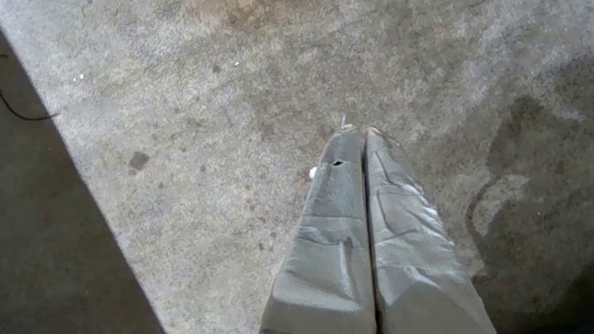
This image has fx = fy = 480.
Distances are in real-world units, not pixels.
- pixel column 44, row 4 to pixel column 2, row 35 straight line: 2.4 in
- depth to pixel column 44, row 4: 20.6 in
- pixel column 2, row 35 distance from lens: 21.1 in
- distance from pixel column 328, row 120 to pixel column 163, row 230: 8.9 in
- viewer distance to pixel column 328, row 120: 20.2 in
